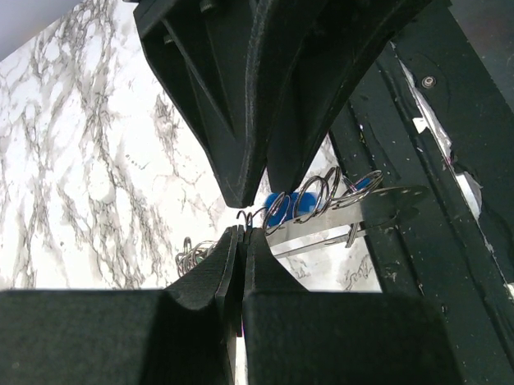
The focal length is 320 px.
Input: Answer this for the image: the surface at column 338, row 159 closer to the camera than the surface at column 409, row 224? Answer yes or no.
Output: no
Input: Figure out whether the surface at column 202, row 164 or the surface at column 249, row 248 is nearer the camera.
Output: The surface at column 249, row 248, it seems.
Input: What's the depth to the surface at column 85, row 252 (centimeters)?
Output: Close to 45.3 cm.
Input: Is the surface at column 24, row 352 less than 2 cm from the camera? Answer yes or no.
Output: no
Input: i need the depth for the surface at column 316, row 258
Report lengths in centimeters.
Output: I'd estimate 31.9 cm.
